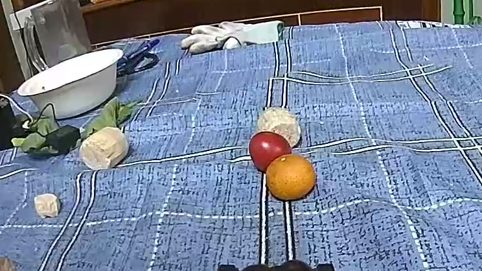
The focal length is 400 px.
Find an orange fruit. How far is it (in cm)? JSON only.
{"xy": [289, 175], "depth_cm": 25.5}
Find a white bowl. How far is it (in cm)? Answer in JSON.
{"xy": [77, 84], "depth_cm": 42.2}
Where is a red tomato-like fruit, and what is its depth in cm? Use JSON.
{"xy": [268, 146], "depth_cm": 28.2}
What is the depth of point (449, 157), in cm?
28.2
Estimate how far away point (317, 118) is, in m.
0.36
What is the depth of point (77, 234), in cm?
26.5
